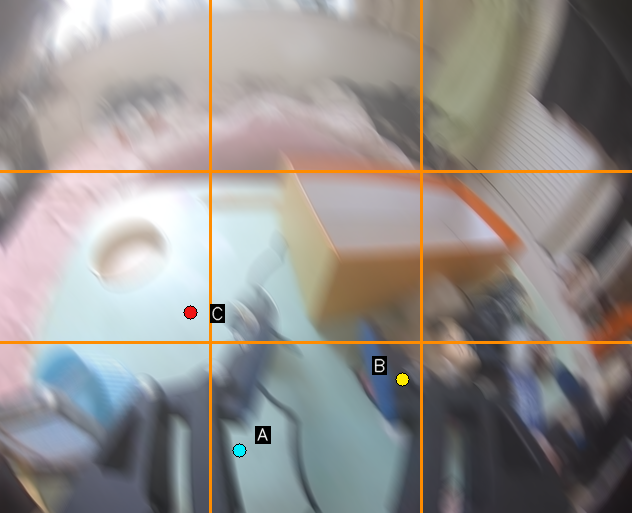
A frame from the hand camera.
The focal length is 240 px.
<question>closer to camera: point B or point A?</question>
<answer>Point B.</answer>
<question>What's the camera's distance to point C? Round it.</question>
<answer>Around 0.15 m.</answer>
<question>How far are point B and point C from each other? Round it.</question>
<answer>Around 0.14 m.</answer>
